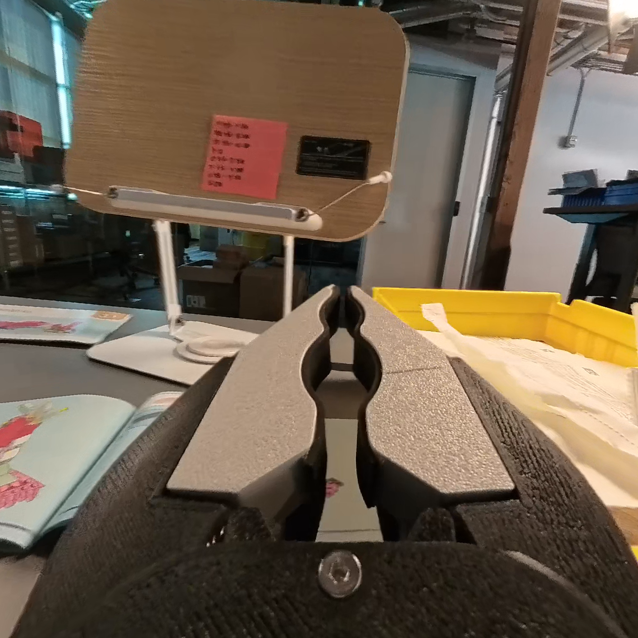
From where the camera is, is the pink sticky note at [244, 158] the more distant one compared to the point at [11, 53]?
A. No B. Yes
A. No

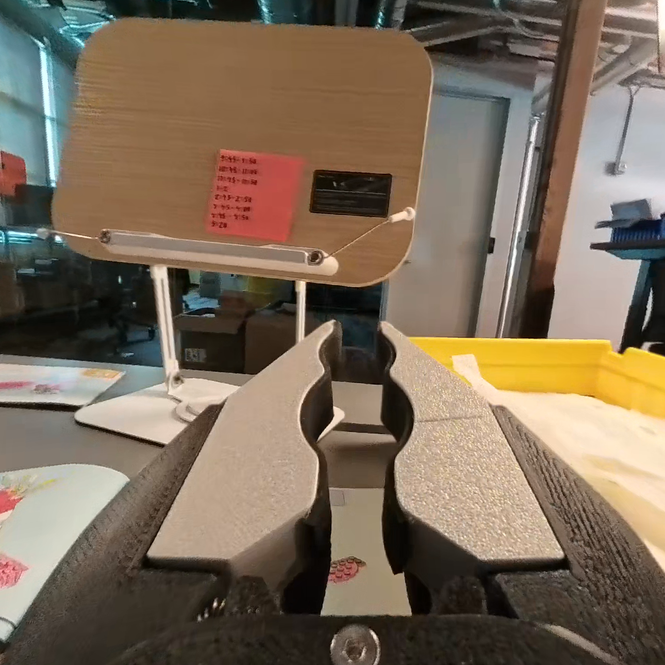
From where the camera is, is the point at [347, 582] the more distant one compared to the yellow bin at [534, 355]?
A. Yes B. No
B. No

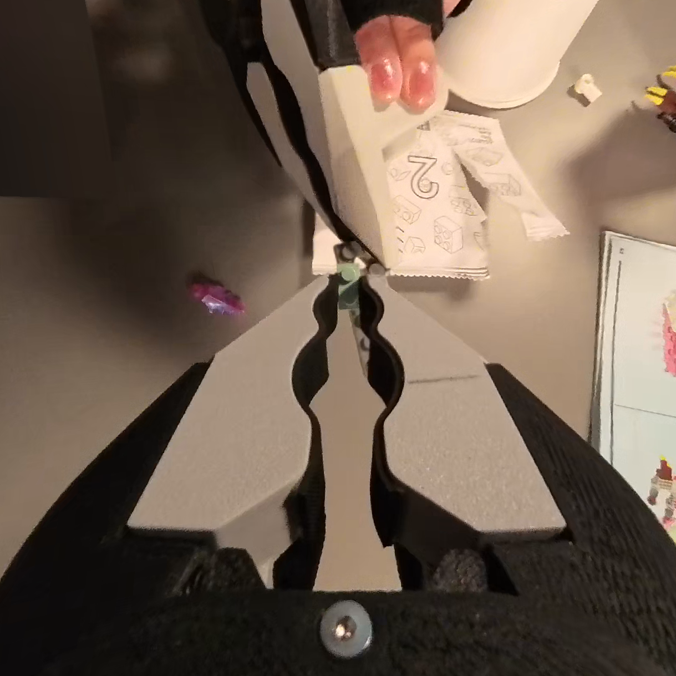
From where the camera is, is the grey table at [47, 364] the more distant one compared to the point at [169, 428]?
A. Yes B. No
A. Yes

